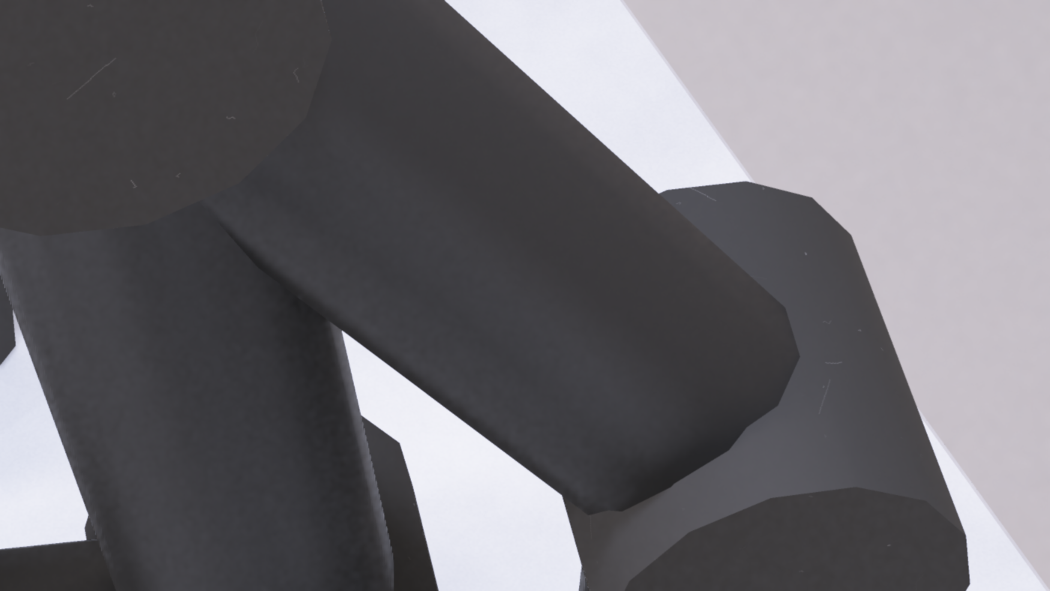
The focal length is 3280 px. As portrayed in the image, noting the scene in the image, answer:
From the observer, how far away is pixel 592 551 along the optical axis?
1.885ft

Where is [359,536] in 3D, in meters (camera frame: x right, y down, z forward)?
(-0.030, 0.043, 0.588)

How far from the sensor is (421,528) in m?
0.646

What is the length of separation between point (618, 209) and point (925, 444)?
86mm

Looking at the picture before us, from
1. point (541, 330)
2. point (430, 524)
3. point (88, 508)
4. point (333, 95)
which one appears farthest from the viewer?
point (430, 524)

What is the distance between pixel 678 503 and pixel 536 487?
20.3 centimetres

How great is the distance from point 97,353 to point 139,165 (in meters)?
0.065

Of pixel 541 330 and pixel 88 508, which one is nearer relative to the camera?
pixel 541 330

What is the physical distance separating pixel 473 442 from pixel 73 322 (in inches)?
10.40

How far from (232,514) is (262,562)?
17 mm

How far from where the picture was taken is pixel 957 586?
581 millimetres

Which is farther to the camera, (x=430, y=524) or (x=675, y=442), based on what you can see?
(x=430, y=524)

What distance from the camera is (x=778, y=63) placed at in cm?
186.6

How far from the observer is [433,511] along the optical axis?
0.751m

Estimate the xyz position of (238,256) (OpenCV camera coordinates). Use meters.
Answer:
(-0.044, -0.006, 0.505)

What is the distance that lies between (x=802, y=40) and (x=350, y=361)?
44.46 inches

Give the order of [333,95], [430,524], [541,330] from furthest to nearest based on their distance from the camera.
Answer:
[430,524] → [541,330] → [333,95]

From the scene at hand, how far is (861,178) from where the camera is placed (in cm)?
180.9

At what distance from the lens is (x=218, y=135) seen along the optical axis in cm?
45.7

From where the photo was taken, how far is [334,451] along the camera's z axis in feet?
1.849

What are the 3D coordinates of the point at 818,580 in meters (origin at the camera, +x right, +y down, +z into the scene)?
(0.051, 0.050, 0.571)

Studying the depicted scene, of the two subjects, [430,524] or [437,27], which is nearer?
[437,27]

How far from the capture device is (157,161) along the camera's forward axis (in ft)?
1.505
